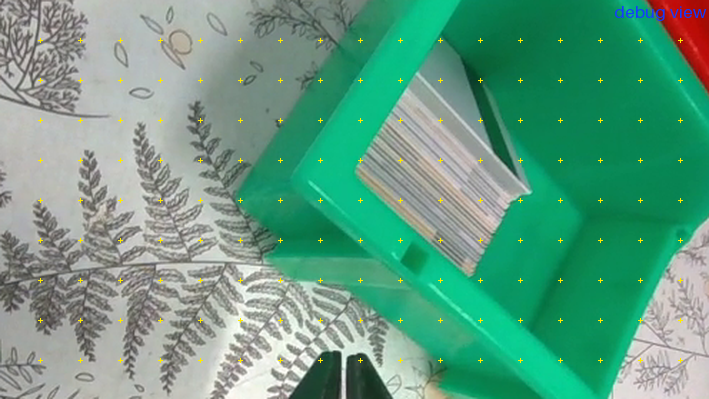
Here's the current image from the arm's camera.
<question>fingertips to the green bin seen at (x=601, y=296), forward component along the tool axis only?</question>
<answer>82 millimeters</answer>
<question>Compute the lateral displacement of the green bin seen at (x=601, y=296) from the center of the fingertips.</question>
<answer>107 millimeters to the right</answer>
